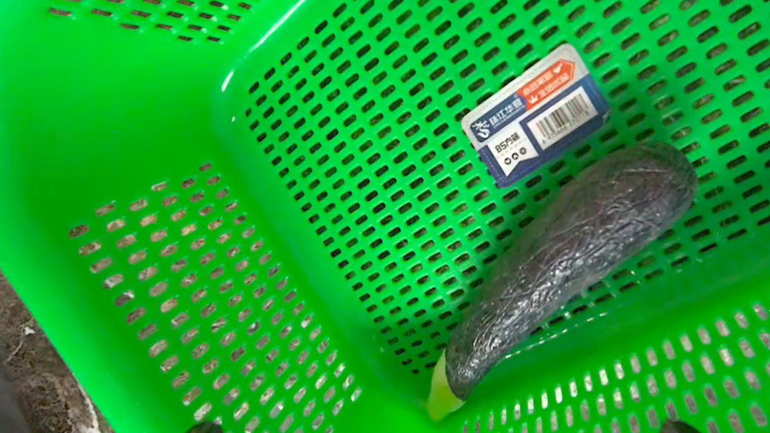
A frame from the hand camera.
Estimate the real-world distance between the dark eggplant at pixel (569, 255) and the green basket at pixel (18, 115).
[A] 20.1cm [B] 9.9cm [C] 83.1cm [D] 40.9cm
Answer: A
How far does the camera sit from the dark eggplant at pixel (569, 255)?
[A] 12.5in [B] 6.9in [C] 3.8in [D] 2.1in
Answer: B
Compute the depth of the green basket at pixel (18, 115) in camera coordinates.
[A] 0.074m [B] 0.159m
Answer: B
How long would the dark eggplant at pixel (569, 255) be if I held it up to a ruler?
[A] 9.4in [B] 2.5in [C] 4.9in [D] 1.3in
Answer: C
